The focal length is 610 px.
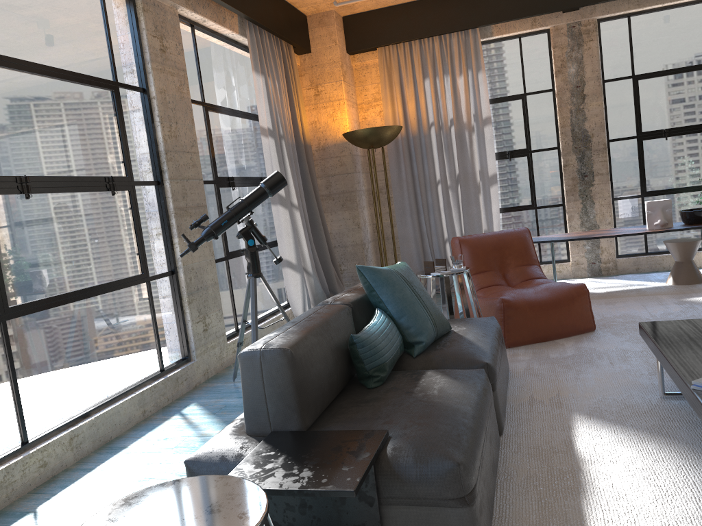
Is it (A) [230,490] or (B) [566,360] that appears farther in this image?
(B) [566,360]

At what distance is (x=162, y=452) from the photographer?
10.2 feet

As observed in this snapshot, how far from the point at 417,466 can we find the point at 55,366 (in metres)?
2.18

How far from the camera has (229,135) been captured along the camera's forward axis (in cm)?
524

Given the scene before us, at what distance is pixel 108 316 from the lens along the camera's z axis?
356 cm

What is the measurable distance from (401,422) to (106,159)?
2580mm

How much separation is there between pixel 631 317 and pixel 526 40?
3.45 metres

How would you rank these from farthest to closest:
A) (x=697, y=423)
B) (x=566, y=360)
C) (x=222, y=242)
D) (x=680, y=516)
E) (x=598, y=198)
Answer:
(x=598, y=198)
(x=222, y=242)
(x=566, y=360)
(x=697, y=423)
(x=680, y=516)

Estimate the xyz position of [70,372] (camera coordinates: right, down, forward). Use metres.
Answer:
(-1.49, 0.59, 3.24)

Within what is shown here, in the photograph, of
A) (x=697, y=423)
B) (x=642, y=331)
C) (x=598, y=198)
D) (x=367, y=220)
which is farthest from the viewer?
(x=367, y=220)

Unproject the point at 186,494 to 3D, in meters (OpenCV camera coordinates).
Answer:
(-0.41, 0.58, 1.52)

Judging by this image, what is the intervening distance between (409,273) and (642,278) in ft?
12.9

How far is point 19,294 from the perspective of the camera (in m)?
2.97

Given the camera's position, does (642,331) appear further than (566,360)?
No

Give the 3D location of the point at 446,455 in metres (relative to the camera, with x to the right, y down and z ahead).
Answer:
(0.29, 0.58, 1.82)

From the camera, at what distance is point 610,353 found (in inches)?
149

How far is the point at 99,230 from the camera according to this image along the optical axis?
3552 millimetres

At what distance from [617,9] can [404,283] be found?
481 centimetres

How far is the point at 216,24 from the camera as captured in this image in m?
4.93

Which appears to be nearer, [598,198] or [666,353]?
[666,353]

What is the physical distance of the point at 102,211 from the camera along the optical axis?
142 inches

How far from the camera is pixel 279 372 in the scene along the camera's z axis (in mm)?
2095

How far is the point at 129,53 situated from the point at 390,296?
8.12 ft
